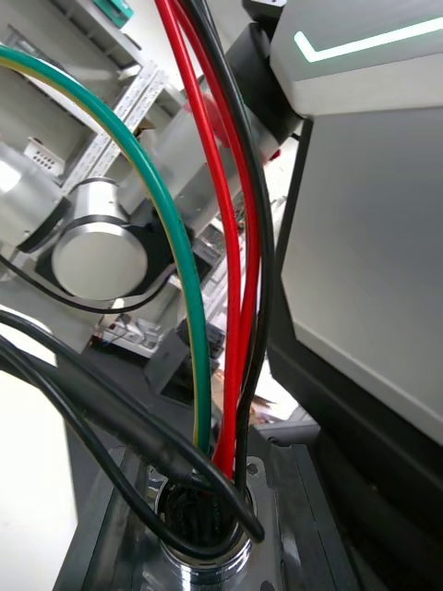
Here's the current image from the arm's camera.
**Is the spot at pixel <176, 303> nearer to the camera than the spot at pixel <322, 265>, or the other way round?**
The spot at pixel <322, 265>

**Depth check: which is nearer the camera, the spot at pixel <120, 70> or the spot at pixel <421, 64>?**
The spot at pixel <421, 64>

**Tell me the distance from the viewpoint to the spot at pixel <52, 36>.**
2.23m

**does the camera sit more than 1m from the spot at pixel <49, 35>
True or false?**
True

**If you stretched a string from the spot at pixel <341, 391> straight to the spot at pixel <322, 265>, how long would it be?**
0.05m

**So how far away from us is the spot at pixel <341, 391> in this picture?**
0.13m

